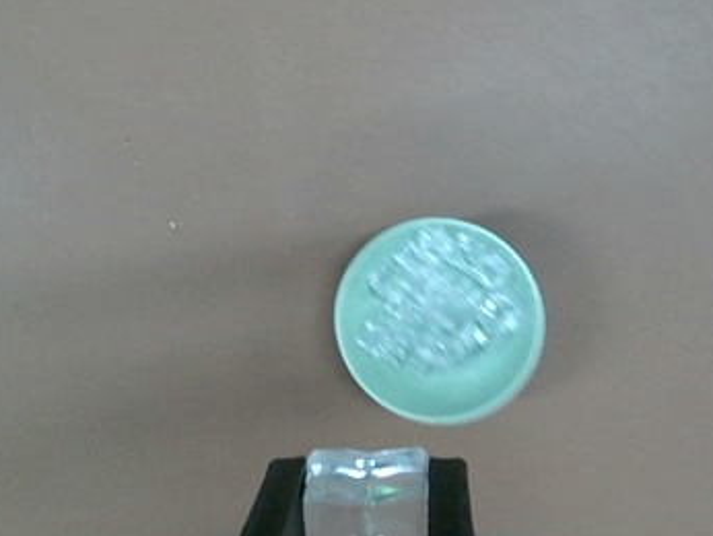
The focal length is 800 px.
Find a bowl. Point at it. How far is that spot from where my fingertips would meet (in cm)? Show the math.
Where the fingertips would meet: at (366, 501), depth ≈ 16.4 cm
Bowl: at (357, 330), depth ≈ 53.6 cm
Forward = object depth − fingertip depth = 53.6 − 16.4 = 37.2 cm
Right of the fingertips ≈ -3.0 cm
Down from the fingertips ≈ 2.0 cm
Straight-line distance = √(forward² + right² + down²) = √(37.2² + (-3.0)² + 2.0²) = 37.4 cm
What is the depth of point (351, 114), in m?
0.558
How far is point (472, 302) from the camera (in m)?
0.534
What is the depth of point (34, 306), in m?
0.587
